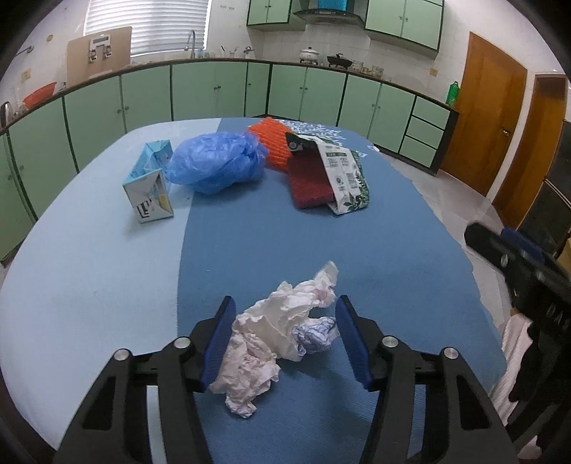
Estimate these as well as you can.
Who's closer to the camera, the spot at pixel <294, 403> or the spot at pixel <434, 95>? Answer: The spot at pixel <294, 403>
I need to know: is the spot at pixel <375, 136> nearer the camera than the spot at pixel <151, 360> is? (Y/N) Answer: N
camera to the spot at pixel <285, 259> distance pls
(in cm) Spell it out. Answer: Seventeen centimetres
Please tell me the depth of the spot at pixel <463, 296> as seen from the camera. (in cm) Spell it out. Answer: Sixteen centimetres
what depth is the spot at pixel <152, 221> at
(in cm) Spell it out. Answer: Eighteen centimetres
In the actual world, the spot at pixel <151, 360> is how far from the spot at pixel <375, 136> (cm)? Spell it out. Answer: Two hundred forty-two centimetres
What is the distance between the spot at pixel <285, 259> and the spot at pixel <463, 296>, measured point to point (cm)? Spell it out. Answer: Nineteen centimetres
